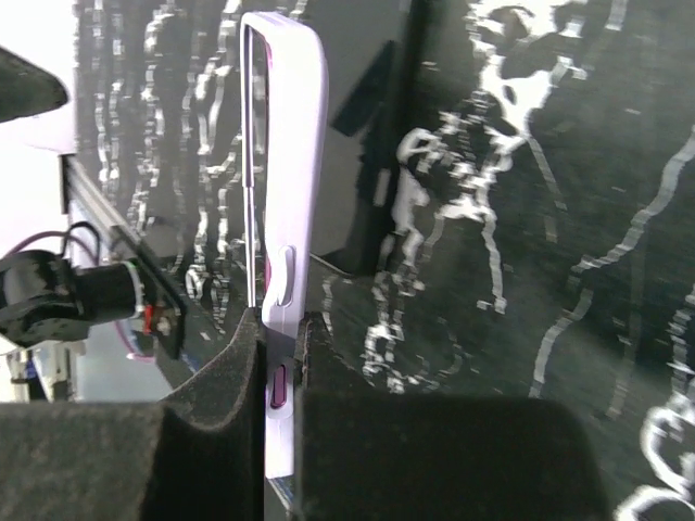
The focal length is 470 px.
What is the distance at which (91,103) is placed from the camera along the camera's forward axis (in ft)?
1.844

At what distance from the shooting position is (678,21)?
0.150m

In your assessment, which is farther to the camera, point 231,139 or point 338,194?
point 231,139

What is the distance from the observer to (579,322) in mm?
184

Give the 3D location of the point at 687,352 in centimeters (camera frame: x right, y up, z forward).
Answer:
(11.1, -3.0, 16.0)

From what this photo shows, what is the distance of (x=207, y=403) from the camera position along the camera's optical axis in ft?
0.241

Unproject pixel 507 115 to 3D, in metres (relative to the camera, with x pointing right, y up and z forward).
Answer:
(0.063, 0.058, 0.192)

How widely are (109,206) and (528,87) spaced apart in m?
0.533

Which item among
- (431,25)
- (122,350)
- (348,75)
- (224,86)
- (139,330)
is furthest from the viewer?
(122,350)

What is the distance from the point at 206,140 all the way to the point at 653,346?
0.319 m

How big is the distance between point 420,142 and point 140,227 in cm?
38.2

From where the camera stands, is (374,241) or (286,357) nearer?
(286,357)

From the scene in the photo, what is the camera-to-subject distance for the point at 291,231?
0.370 feet

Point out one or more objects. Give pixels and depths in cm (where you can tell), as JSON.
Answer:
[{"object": "phone", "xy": [247, 163]}, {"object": "case", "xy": [291, 163], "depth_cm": 10.8}]

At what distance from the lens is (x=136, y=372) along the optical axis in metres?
0.590

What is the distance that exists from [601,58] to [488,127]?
45mm

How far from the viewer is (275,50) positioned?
105 millimetres

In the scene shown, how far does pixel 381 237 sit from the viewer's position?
0.816ft
